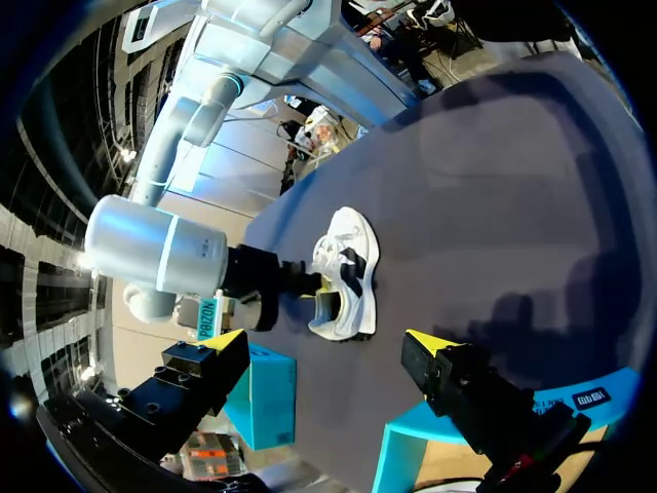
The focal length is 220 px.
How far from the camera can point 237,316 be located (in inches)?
41.20

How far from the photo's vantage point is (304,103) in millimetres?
2277

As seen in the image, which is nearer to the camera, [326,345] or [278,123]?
[326,345]

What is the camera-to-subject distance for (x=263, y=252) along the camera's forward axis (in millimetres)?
309

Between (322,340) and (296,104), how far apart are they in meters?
2.774

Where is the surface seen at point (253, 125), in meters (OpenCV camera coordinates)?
(-1.023, -1.748, 2.532)

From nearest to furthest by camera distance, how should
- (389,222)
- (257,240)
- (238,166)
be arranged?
(389,222) < (257,240) < (238,166)

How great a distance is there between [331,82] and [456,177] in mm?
610

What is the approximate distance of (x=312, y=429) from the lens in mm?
442

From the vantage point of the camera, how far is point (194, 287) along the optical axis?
224mm

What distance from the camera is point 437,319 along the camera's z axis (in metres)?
0.311

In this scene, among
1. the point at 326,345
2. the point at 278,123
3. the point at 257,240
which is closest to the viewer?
the point at 326,345

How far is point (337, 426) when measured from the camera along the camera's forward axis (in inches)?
15.32

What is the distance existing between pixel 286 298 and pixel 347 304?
14.28 inches

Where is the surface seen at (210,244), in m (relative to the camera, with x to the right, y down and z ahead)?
(-0.137, -0.008, 0.232)

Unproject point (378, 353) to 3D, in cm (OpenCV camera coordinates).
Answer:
(10.0, 19.8, 38.1)

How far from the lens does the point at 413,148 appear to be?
42.7 centimetres

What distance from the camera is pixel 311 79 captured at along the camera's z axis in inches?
24.32

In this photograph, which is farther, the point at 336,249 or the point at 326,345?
the point at 326,345

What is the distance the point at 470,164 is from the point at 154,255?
501 mm

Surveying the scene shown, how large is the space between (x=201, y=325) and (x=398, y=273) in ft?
5.958

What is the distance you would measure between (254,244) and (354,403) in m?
0.885

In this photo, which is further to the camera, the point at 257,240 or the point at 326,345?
the point at 257,240
